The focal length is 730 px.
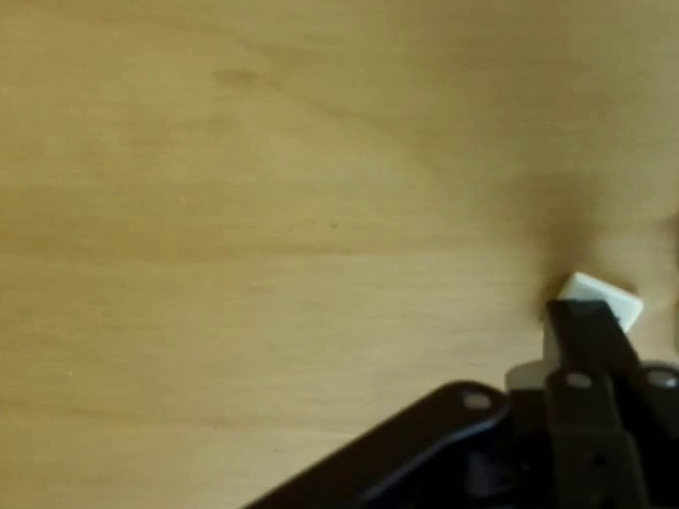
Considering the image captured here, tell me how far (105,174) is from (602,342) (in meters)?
0.110

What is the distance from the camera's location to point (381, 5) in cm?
14.1

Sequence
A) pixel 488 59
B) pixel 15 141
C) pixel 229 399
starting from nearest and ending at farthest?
pixel 488 59
pixel 15 141
pixel 229 399

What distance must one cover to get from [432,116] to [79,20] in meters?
0.071

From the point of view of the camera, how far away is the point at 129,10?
0.487 ft

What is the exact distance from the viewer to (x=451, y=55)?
14.3 centimetres

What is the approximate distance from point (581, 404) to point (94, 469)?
0.474 ft

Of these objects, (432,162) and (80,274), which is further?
(80,274)

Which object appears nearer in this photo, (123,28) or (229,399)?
(123,28)

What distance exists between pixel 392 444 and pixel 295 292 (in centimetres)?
7.1

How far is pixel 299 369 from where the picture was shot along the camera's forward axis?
0.608 ft

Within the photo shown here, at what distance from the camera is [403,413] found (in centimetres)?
11.6

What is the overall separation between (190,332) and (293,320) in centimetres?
2.5

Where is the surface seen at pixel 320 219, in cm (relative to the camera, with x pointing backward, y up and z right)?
(-16.4, 0.8, -0.4)

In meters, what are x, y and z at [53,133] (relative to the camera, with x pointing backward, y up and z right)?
(-0.163, 0.025, -0.059)

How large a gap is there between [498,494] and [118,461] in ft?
0.401

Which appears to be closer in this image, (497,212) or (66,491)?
(497,212)

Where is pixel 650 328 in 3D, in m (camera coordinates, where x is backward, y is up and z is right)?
(-0.167, -0.018, 0.075)

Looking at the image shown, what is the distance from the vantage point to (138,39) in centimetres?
15.1

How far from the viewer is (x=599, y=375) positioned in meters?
0.124

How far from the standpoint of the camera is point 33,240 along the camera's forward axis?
0.176 m

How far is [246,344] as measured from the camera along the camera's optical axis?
18.3 centimetres

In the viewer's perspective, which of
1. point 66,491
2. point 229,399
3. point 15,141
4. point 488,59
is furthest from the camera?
point 66,491
